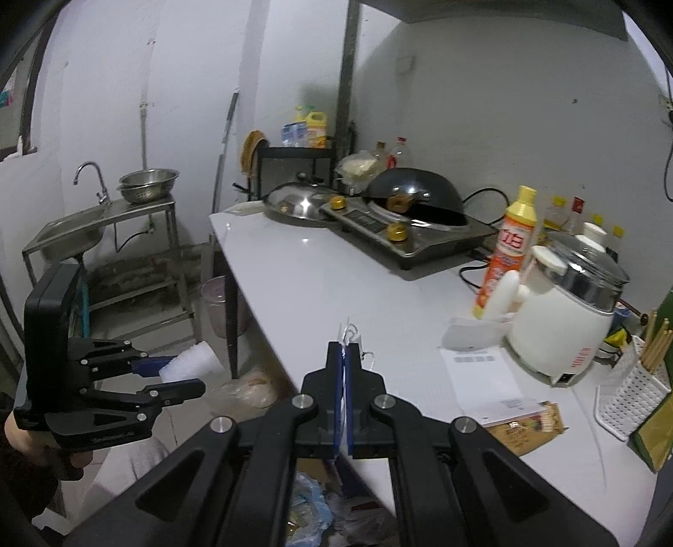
Tell me which of point <334, 422> and point <195, 317> sits nearer to the lens.
point <334, 422>
Tell me which of point <342, 145> and point <357, 175> sits nearer to the lens.
point <357, 175>
Tell me which of point <313, 411> and point <230, 200> sits nearer to the lens.
point <313, 411>
How far does point <235, 89> lie from the point of view of this shot, in centimeters?
119 centimeters
Give an estimate of the distance between point <357, 175> and point <195, 317>. Give it in centimeters.
122 centimeters
